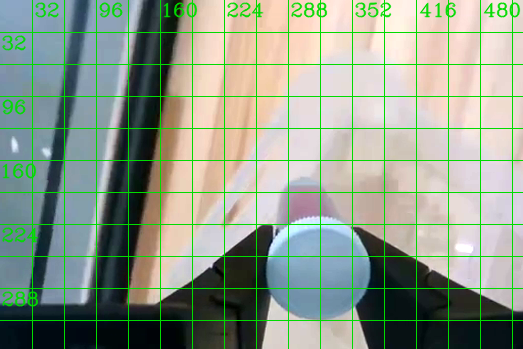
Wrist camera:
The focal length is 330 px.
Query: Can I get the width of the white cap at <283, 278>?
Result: Approximately 25 millimetres.
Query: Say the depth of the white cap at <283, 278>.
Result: Approximately 81 millimetres.
